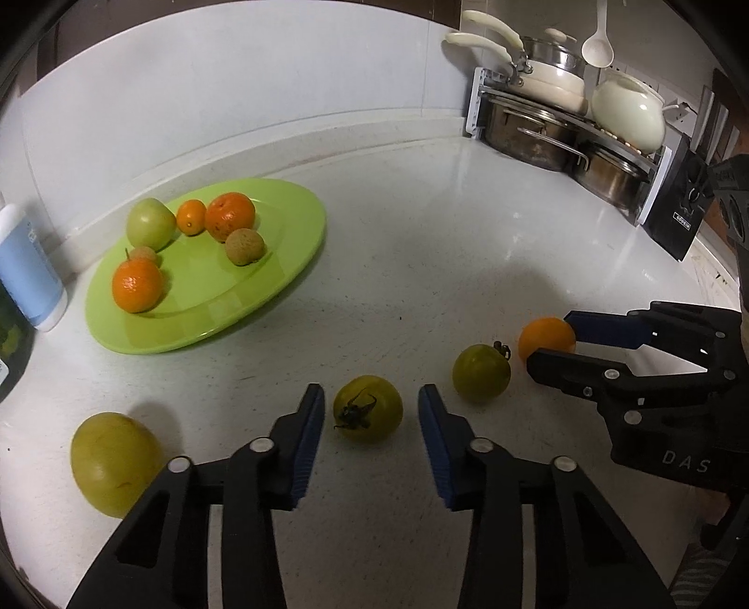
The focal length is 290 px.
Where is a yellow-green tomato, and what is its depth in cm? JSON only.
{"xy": [368, 406], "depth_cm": 10.7}
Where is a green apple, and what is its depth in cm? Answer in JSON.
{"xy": [152, 223], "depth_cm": 18.2}
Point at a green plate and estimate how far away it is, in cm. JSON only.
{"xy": [209, 293], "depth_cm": 17.5}
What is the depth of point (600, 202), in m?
0.368
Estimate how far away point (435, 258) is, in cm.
21.2
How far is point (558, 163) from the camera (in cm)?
41.6
